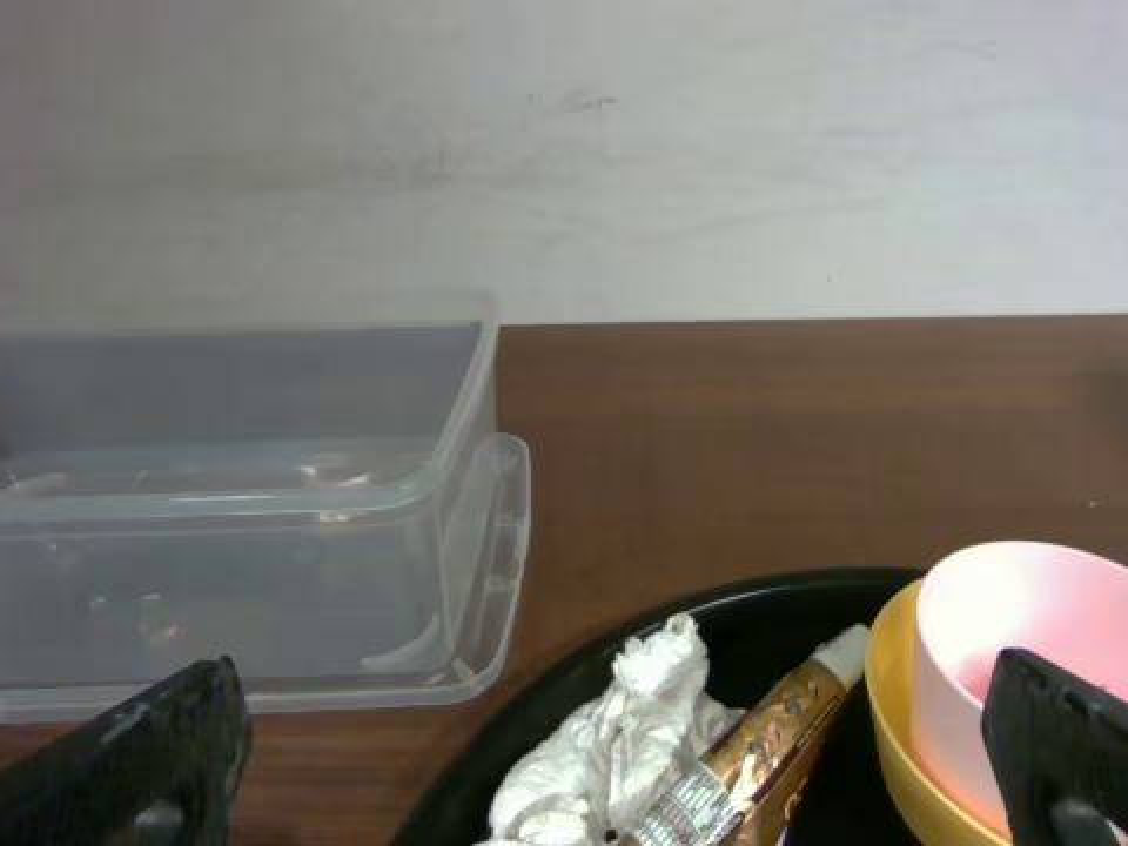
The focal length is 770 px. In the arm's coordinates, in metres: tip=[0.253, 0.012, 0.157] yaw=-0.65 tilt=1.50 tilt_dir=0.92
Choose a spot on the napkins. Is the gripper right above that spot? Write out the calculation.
Napkins: at (621, 734)
Going straight down, the gripper lands: below the picture
Error right in the picture ~ -0.003 m
Error up in the picture ~ 0.107 m
Picture right, in the arm's axes = (cos(yaw), sin(yaw)) = (cos(-0.65), sin(-0.65)) = (0.796, -0.605)
Picture up, in the arm's axes = (-sin(yaw), cos(yaw)) = (0.605, 0.796)
Move = error right * picture right + error up * picture up = -0.003 * (0.796, -0.605) + 0.107 * (0.605, 0.796) = (0.062, 0.087) m
Goal = tip + move = (0.253, 0.012) + (0.062, 0.087) = (0.315, 0.099) m
Distance to move = sqrt(0.062**2 + 0.087**2) = 0.107 m
Lined up (within 0.02 m)? 0.107 >= 0.02, so no
